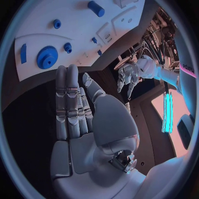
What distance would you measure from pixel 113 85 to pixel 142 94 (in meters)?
1.829

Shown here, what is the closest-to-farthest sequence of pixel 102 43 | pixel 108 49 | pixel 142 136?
pixel 102 43
pixel 108 49
pixel 142 136

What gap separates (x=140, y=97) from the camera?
2472 millimetres

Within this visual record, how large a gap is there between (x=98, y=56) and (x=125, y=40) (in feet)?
0.801

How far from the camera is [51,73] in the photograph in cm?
17.1

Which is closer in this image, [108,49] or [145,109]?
[108,49]

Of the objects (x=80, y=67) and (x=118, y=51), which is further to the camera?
(x=118, y=51)

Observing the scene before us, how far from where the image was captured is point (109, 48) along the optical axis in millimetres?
308

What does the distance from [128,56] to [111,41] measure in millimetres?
1499

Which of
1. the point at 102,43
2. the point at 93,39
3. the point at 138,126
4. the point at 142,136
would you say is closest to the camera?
the point at 93,39

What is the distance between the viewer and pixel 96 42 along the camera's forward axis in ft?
0.552

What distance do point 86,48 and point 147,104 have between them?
8.635 feet

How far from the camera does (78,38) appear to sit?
0.415ft

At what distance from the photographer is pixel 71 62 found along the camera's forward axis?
209mm

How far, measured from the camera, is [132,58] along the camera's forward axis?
1274 mm

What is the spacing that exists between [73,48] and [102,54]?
0.803 ft

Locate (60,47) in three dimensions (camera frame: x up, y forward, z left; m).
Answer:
(0.117, 0.110, 0.104)

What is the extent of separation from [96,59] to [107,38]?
154 millimetres

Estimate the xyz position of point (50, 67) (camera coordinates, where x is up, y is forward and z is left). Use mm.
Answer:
(88, 142, 164)

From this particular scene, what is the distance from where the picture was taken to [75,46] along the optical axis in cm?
14.9

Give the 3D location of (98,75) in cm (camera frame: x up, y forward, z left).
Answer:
(45.7, 127.9, -1.1)

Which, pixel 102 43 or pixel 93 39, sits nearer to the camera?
pixel 93 39

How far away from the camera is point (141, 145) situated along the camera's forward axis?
1032mm
